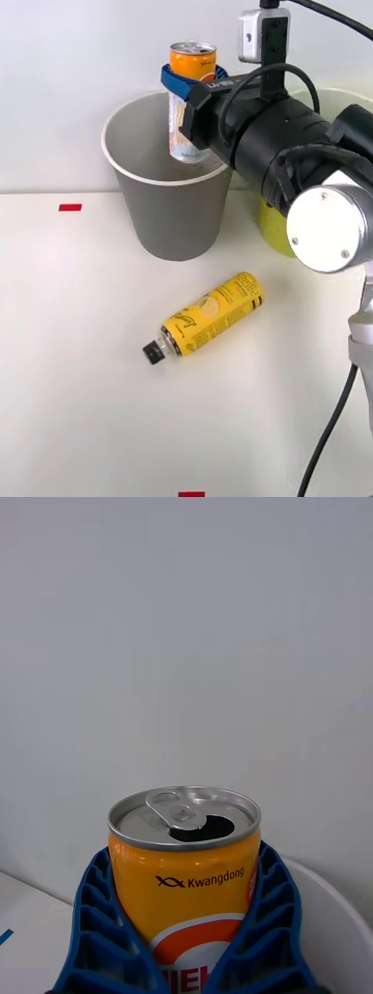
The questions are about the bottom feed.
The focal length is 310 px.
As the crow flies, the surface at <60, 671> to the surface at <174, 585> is 7 in.
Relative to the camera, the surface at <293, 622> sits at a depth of 8 in.
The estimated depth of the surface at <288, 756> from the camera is 10 in.
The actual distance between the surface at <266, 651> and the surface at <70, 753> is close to 11 in.
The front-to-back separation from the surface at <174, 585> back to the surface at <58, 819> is 9 in.
